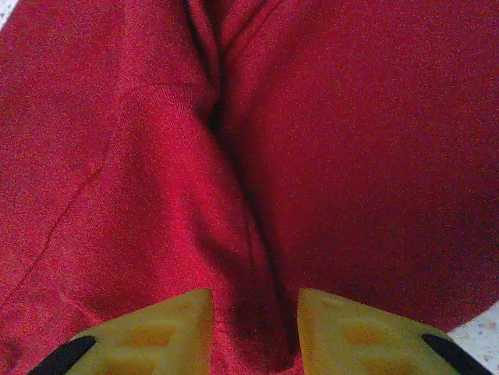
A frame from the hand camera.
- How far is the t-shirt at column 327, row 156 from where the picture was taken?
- 0.109 metres
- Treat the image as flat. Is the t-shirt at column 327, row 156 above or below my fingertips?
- above
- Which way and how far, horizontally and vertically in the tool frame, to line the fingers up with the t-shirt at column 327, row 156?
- 0.026 metres to the right, 0.035 metres up
